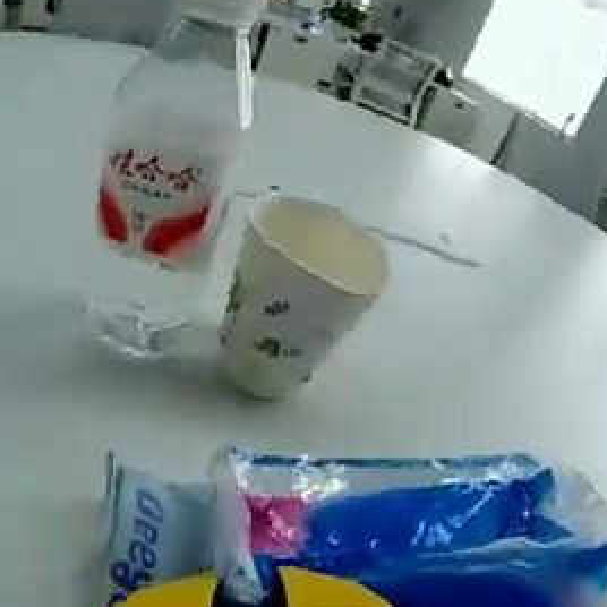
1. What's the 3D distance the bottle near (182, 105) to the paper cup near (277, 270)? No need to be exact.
Around 7 centimetres
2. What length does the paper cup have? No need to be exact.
Around 10 centimetres
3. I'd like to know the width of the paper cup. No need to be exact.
Around 6 centimetres
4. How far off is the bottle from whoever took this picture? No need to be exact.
Around 15 centimetres
